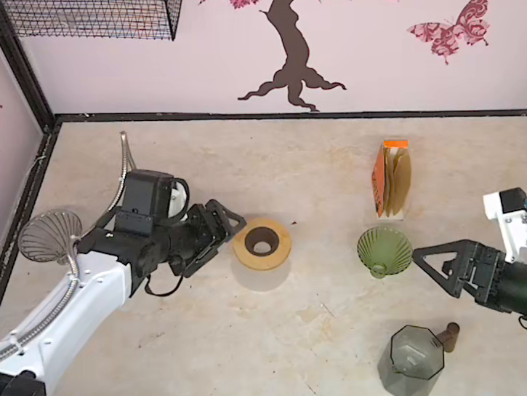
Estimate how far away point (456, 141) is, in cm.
119.1
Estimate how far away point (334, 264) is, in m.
0.996
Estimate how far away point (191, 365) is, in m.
0.878
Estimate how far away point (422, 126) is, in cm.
121.8
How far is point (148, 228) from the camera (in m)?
0.666
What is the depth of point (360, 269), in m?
0.906
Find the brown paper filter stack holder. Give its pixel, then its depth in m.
(392, 164), 1.045 m
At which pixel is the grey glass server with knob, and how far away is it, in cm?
(412, 361), 92.0 cm
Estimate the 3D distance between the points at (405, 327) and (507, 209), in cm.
27.7
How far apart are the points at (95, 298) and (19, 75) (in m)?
0.760
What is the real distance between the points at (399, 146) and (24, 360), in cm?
78.0
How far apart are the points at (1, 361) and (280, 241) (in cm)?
52.2
